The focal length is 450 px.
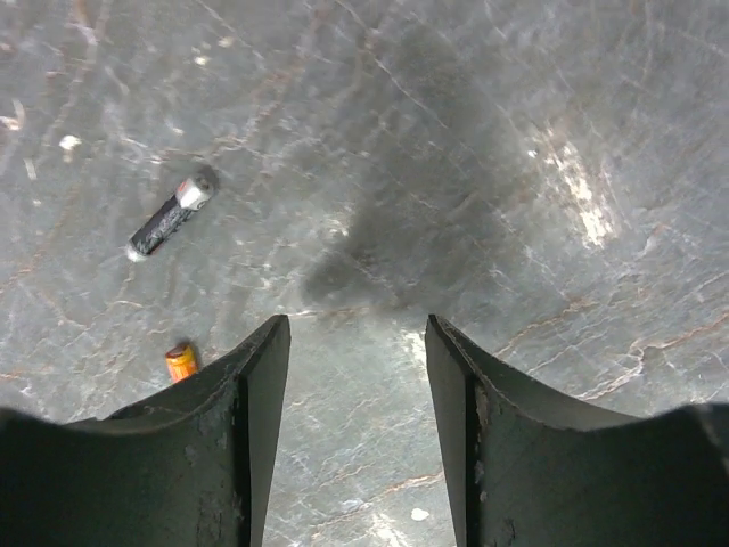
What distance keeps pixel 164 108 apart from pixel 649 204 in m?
0.159

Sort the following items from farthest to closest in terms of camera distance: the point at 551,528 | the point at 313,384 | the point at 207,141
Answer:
1. the point at 313,384
2. the point at 207,141
3. the point at 551,528

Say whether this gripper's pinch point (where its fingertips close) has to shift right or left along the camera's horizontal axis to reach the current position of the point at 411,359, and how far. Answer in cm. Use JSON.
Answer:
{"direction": "right", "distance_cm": 2.0}

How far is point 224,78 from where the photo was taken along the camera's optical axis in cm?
14.5

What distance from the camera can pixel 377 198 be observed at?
0.147 m

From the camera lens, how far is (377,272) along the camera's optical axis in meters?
0.156

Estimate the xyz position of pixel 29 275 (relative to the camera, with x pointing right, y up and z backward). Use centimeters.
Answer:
(-14.5, 0.0, -19.1)

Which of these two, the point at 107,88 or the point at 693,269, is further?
the point at 107,88

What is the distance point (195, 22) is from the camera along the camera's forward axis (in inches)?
5.56

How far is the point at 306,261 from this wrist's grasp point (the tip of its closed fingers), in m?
0.031

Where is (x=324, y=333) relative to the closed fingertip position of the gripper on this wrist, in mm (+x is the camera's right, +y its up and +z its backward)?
(-12, -4, -19)

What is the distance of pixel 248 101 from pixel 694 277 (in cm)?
15.1

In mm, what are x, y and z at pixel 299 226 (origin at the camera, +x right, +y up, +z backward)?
(-22, 17, -156)

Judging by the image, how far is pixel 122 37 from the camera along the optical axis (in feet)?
0.485

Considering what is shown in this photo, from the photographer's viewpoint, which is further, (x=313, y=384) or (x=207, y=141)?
(x=313, y=384)

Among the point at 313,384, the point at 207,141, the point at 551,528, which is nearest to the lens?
the point at 551,528

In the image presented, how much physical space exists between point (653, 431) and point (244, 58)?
147mm

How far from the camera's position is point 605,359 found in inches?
5.84

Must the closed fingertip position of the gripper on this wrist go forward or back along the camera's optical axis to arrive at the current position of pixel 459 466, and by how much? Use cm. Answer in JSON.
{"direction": "back", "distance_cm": 4.3}

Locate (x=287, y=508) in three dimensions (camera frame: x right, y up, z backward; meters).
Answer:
(-0.034, -0.108, -0.203)

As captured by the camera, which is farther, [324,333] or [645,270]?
[324,333]

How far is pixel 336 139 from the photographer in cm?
14.4

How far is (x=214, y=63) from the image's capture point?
0.473 ft

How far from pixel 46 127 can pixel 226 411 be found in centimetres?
14.9

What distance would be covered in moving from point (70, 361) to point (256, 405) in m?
0.148

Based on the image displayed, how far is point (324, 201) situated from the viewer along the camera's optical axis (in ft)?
0.497

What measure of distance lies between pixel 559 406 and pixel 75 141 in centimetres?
18.2
